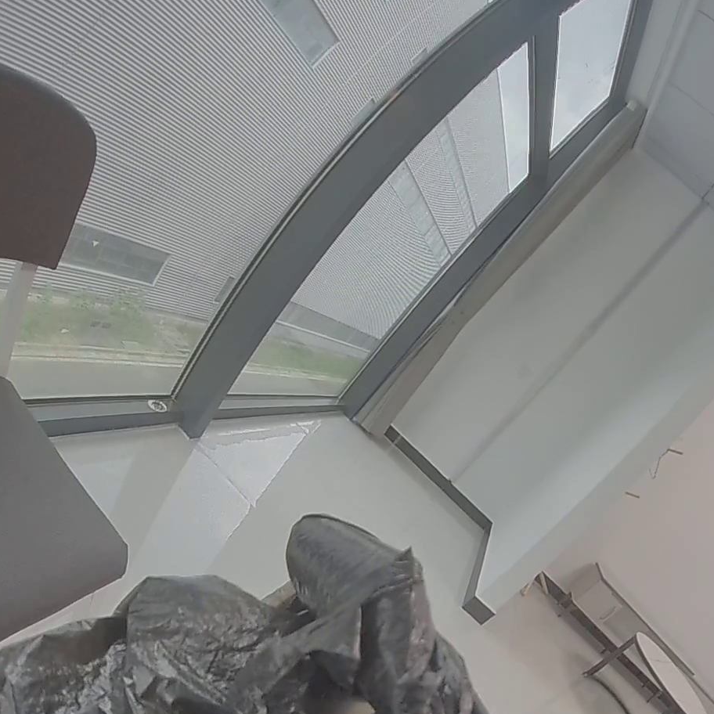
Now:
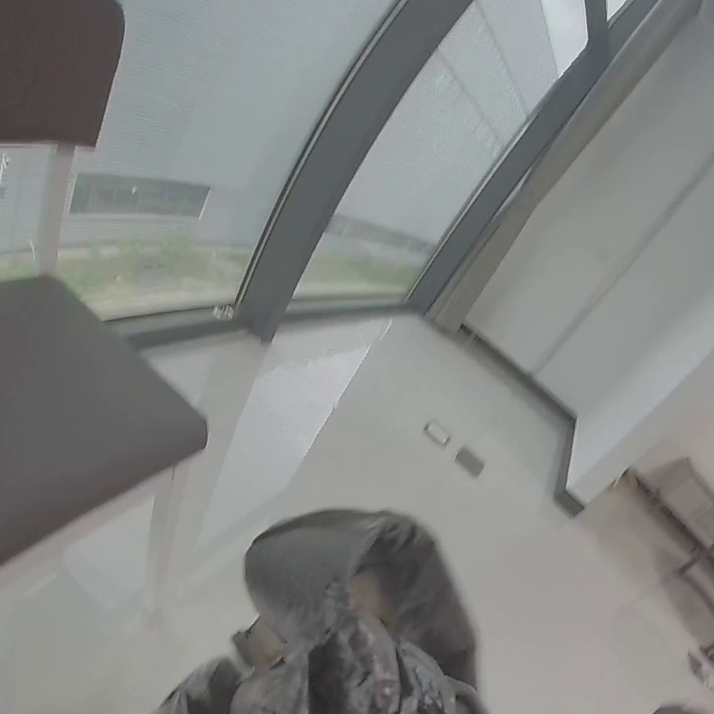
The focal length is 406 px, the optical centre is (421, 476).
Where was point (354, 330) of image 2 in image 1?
[282, 430]
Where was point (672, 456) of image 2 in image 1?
[582, 561]
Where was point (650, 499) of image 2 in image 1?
[561, 603]
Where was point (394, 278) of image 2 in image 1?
[333, 371]
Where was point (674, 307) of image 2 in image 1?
[587, 423]
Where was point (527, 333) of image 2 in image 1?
[449, 441]
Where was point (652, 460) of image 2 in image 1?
[562, 566]
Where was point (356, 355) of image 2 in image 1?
[281, 455]
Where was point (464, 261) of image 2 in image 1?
[395, 370]
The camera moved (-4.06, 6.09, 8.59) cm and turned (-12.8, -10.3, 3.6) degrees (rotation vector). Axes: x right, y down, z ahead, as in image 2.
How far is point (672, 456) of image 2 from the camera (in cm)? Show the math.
Match in image 1: (582, 561)
Lens distortion: too large to triangulate
Estimated depth ≈ 254.0 cm
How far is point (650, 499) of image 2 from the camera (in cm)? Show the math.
Match in image 1: (561, 603)
Lens distortion: too large to triangulate
Estimated depth ≈ 268.2 cm
